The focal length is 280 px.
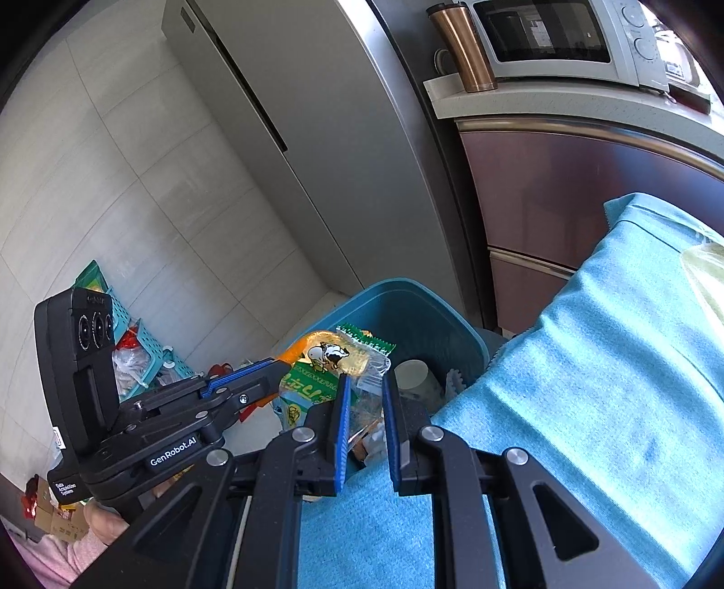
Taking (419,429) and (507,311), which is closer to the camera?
(419,429)

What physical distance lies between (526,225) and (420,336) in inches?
14.74

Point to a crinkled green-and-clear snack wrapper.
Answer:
(334,366)

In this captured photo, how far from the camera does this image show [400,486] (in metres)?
0.064

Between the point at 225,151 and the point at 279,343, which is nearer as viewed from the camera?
the point at 225,151

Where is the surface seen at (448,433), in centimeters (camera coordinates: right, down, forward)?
(2.6, 3.6, 7.7)

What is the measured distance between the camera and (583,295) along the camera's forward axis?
0.136 metres

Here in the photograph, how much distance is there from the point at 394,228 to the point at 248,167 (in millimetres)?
796

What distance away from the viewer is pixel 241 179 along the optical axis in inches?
41.37

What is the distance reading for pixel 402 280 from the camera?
0.302 metres

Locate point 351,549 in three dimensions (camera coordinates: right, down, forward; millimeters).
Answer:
(-6, 121, 105)

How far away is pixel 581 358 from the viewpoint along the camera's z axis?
0.117 m

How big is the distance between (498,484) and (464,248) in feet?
2.130

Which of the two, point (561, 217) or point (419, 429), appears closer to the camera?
point (419, 429)

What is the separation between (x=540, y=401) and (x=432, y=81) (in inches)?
21.73

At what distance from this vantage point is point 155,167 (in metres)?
0.797

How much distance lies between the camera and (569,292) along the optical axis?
147mm

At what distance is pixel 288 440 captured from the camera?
0.242 ft
